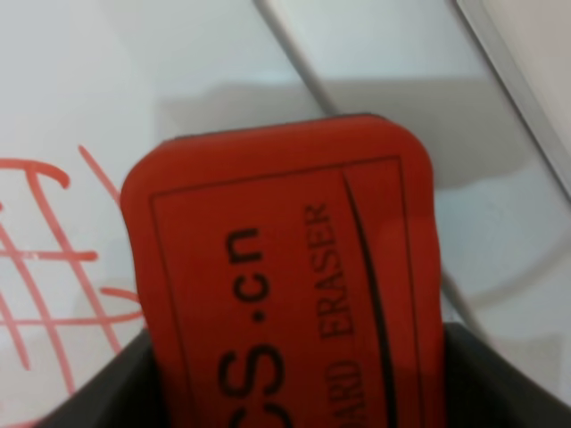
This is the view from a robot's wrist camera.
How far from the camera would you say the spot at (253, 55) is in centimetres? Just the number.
14.2
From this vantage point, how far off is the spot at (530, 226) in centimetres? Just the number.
15.5
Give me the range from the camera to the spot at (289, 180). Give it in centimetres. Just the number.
8.9
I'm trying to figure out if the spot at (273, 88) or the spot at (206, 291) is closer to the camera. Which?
spot at (206, 291)
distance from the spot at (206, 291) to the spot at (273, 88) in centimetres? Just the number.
7.2
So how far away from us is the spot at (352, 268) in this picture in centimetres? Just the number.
9.2
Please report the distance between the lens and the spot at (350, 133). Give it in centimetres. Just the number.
8.9
